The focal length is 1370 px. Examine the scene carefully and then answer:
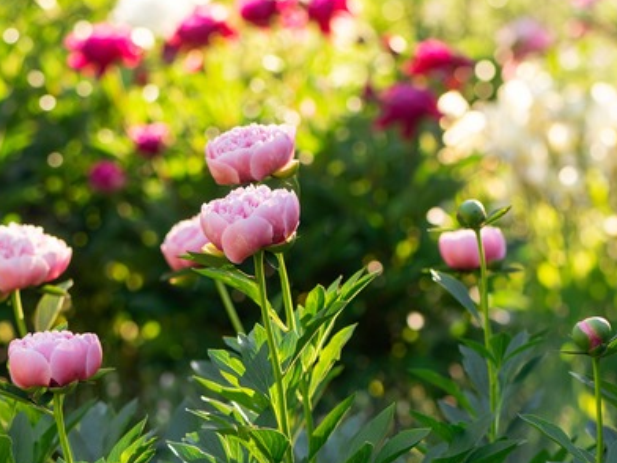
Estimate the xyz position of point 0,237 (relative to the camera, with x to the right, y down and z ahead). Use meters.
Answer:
(-0.39, 0.01, 1.75)

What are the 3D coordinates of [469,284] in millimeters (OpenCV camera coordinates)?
(358, 117, 3046)

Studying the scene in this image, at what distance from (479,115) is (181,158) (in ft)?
4.09

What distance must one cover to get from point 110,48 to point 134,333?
94 centimetres

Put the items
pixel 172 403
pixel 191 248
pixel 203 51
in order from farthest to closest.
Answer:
1. pixel 203 51
2. pixel 172 403
3. pixel 191 248

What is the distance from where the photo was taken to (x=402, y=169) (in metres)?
3.95

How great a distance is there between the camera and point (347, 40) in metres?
5.56

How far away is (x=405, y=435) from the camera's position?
1.57 m

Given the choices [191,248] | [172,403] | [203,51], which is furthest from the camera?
[203,51]

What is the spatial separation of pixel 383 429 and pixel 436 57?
241cm

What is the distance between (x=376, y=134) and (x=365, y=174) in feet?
0.45

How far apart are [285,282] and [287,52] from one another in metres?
3.21

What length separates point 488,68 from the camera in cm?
453

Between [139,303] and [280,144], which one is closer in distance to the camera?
[280,144]

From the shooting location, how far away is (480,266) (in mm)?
1854

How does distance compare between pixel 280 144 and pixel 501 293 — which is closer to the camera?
pixel 280 144

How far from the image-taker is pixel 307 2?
4103 mm

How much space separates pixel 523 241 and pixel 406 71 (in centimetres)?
67

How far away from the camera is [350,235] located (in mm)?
3822

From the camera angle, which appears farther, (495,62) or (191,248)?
(495,62)

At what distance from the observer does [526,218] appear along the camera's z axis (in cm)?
531

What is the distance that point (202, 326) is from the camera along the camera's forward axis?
3.93 m

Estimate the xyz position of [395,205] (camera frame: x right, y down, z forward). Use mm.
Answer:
(240, -71, 3778)
